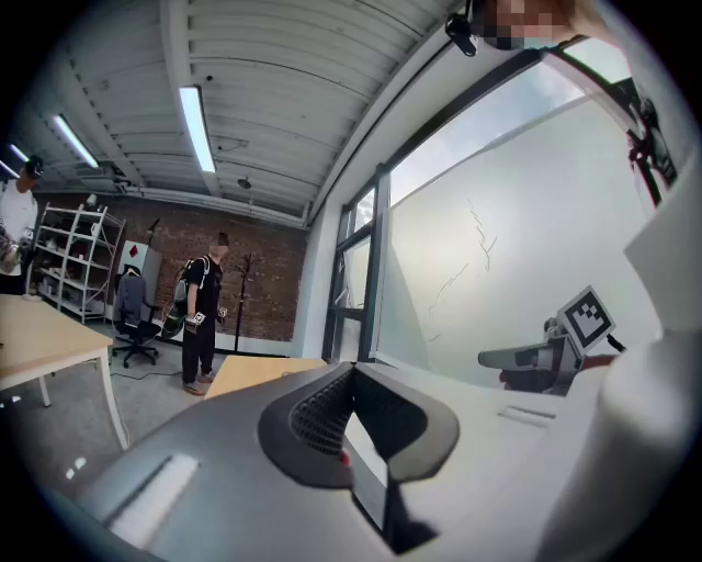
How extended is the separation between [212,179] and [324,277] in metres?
2.569

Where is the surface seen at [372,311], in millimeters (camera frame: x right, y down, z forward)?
(169, 247, 1273)

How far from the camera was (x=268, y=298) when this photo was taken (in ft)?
9.307

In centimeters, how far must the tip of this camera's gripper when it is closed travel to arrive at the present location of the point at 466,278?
83.5

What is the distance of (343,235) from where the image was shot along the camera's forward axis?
2.306 metres

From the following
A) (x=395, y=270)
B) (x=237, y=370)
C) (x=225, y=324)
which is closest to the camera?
(x=237, y=370)

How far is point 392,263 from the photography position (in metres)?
1.292

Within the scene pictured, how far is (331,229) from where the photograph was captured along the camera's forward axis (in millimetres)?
2271

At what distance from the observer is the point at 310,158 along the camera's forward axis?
6.095 feet

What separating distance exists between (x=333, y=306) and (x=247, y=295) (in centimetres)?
174.6

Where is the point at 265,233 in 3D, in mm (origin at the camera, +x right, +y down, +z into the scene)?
(-1632, -896, 2924)

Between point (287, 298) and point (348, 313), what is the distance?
177.3cm

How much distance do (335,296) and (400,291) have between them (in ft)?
3.744

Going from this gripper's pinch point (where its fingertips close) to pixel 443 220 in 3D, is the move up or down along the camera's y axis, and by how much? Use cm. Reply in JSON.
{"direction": "up", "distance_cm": 41.4}

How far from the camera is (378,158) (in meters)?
1.485

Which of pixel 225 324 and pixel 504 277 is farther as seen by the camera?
pixel 225 324

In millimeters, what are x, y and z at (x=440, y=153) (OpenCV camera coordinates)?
(663, -938, 958)

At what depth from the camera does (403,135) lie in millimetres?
1172

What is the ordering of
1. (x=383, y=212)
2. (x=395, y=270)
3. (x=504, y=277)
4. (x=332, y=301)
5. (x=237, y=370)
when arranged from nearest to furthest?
(x=504, y=277) → (x=237, y=370) → (x=395, y=270) → (x=383, y=212) → (x=332, y=301)

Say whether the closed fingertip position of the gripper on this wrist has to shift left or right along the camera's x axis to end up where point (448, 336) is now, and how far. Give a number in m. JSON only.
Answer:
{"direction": "right", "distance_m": 0.490}

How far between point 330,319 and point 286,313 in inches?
50.40

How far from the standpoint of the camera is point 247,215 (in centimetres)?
277.7

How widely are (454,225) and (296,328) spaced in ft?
8.612

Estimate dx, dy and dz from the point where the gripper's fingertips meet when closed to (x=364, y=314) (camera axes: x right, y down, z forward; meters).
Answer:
(0.101, 0.221, 1.169)

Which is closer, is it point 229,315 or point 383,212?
point 383,212

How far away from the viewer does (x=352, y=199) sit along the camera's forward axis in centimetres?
224.5

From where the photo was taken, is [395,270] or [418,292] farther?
[395,270]
